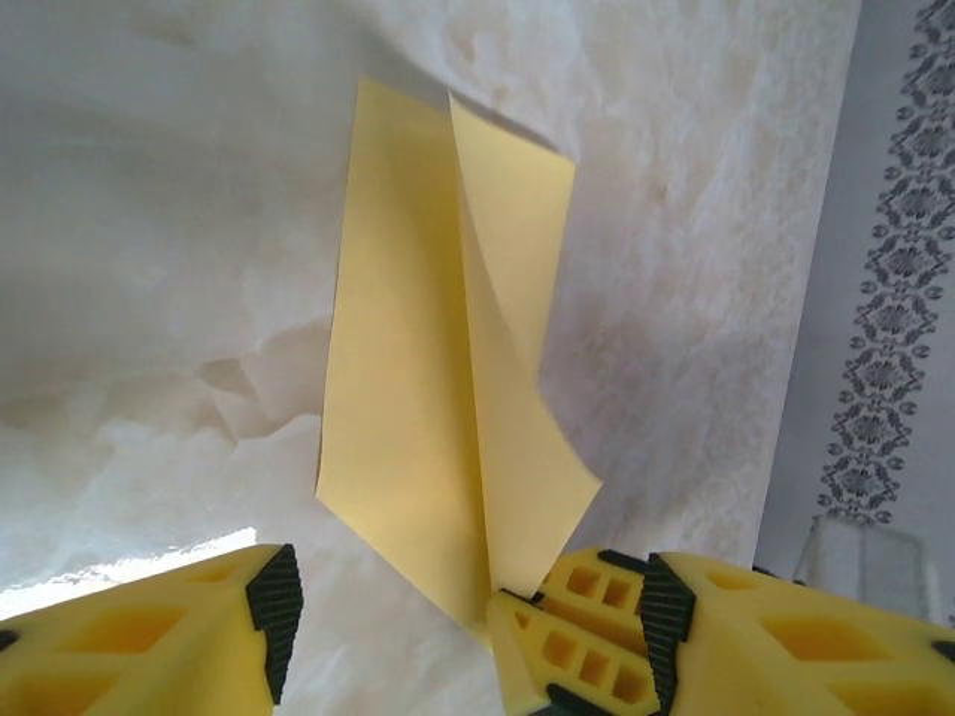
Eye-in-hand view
**Question:** How much do the fingers need to go left or right to get in line with the yellow paper at (452, 470) in mm? Digits only. Positive means right.
**Answer:** -7

**Question:** Report the distance the yellow paper at (452, 470) lies ahead of the fingertips along the gripper's heading. Answer in mm. Digits only.
**Answer:** 96

